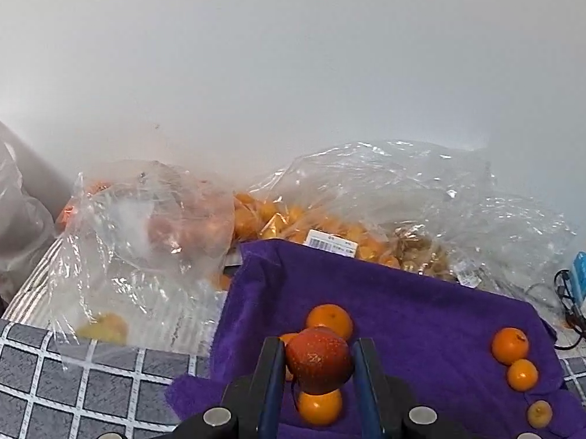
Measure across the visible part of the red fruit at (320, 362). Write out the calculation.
True size ≈ 2.4 cm
Endpoints: (303, 330), (335, 389)
Apparent size = √((335 - 303)² + (389 - 330)²) = 67 px
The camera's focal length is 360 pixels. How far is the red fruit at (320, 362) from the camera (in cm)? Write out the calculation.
Distance = focal length × true size / apparent size = 360 × 2.4 / 67 = 12.9 cm
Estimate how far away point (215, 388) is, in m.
0.212
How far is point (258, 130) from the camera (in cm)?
43.1
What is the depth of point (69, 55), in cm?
33.9
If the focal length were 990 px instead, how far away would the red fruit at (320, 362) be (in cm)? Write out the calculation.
Distance = focal length × true size / apparent size = 990 × 2.4 / 67 = 35.5 cm
